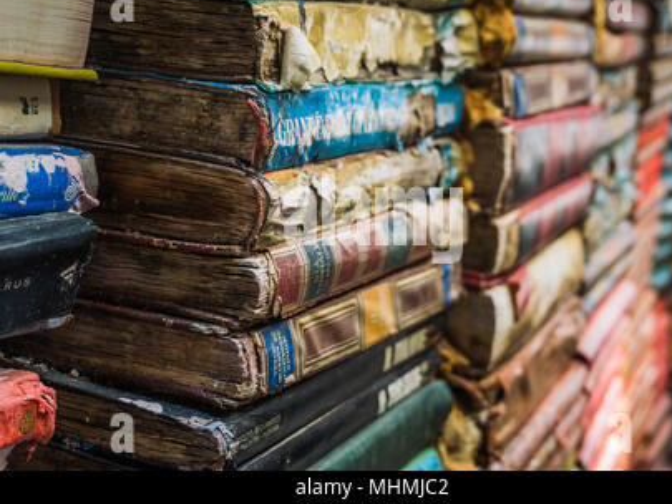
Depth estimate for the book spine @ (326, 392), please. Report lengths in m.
Roughly 1.007 metres.

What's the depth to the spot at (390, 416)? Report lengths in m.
Roughly 1.121 metres.

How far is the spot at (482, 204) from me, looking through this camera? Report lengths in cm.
Roughly 123.7 centimetres.

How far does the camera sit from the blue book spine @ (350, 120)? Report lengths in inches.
Roughly 39.2 inches.

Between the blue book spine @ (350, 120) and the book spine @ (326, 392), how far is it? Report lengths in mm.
Roughly 220 millimetres.

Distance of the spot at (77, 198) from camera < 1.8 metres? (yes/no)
Yes.

